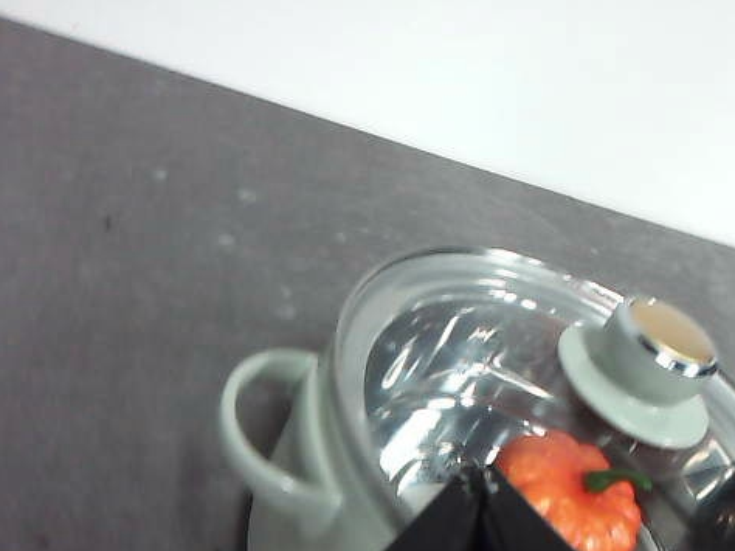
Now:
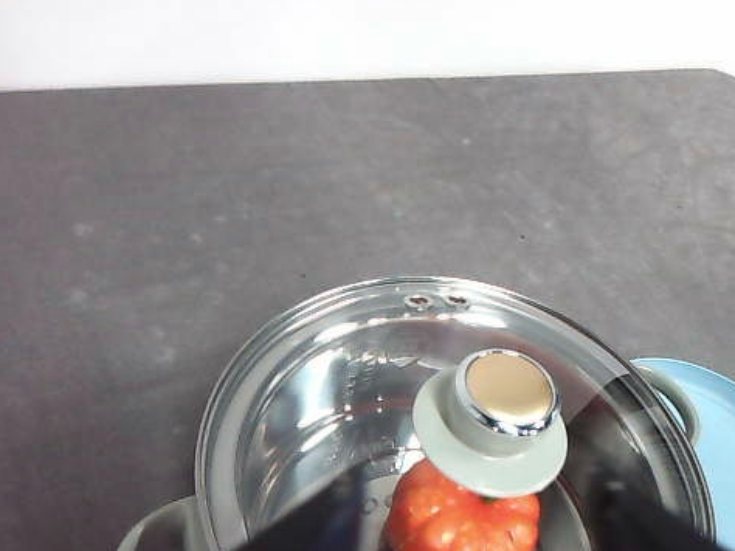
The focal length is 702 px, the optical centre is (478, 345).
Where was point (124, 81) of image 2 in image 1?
[315, 112]
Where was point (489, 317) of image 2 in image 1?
hidden
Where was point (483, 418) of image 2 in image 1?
[641, 344]
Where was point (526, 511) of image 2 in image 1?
[629, 516]
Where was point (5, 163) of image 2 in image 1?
[198, 130]
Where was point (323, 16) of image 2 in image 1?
[498, 112]
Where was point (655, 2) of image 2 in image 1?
out of view
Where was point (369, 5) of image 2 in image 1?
[540, 116]
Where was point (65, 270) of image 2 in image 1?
[221, 219]
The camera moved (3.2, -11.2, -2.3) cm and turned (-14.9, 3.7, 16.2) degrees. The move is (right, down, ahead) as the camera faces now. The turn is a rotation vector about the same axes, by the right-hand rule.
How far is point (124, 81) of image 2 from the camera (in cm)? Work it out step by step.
Match in image 1: (315, 112)
Lens distortion: small
Corrected for the turn = (315, 112) rotated by (14.9, -3.7, -16.2) degrees = (147, -47)
Disparity in y = -47 - 81 = -128 px
Pixels from centre = -47 - 345 = -392 px
Depth = (focal length · move down - pixels from centre · move ahead) / disparity = (702 · (-11.2) - (-392) · (-2.3)) / (-128) = (-7862.4 - 901.6) / (-128) = -8764 / (-128) = 68.5 cm
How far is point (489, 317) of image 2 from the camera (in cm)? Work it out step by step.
Match in image 1: hidden, so can't triangulate
Depth ≈ 41.5 cm
